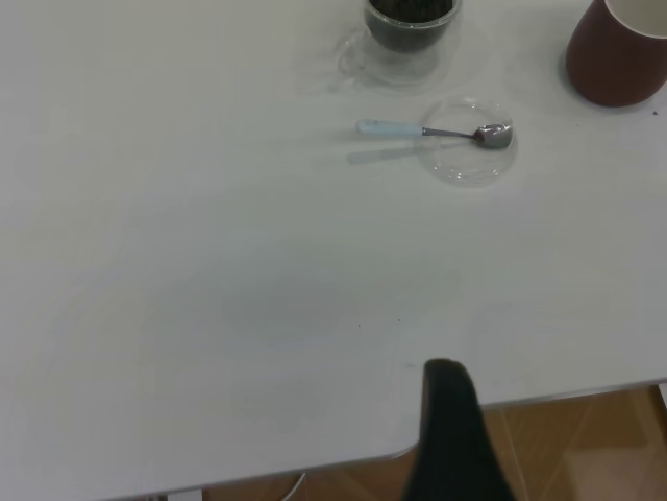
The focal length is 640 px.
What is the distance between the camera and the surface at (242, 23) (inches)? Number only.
23.8
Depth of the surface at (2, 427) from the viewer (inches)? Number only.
17.4
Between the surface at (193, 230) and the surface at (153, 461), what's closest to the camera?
surface at (153, 461)
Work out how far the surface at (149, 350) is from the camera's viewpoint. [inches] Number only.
18.5
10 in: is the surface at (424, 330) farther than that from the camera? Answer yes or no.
yes
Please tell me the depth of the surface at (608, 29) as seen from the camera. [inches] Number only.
20.6
